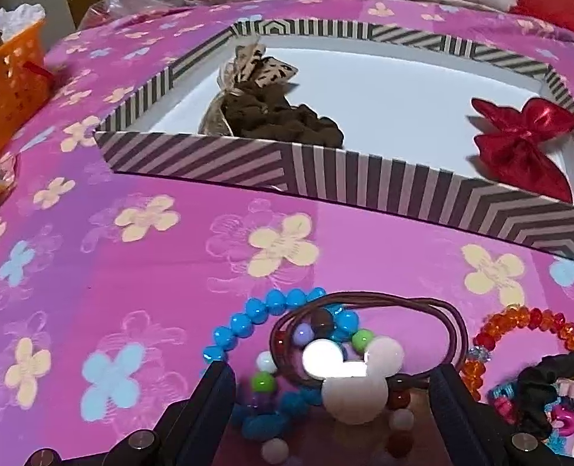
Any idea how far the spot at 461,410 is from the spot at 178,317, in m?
0.129 m

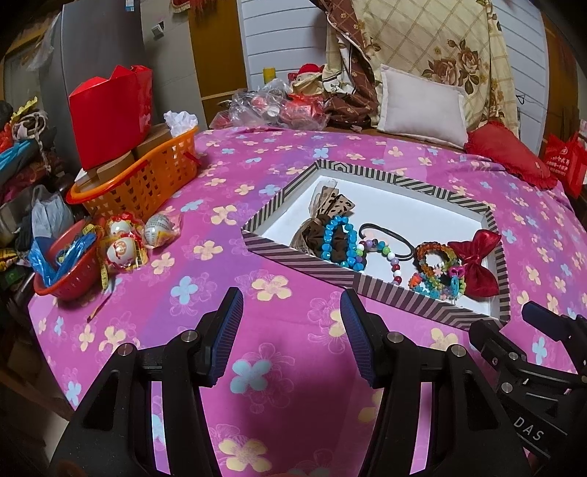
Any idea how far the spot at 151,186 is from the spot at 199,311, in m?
0.291 m

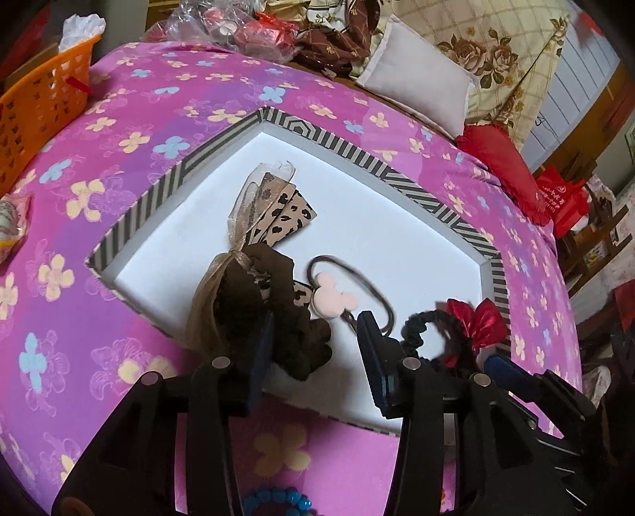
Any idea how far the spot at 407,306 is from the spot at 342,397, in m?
0.098 m

